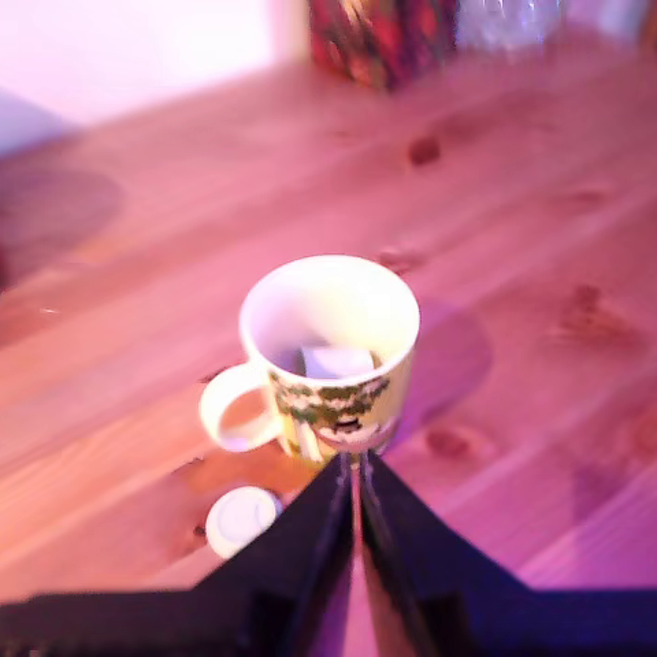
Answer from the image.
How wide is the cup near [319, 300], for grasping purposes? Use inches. 2.9 in.
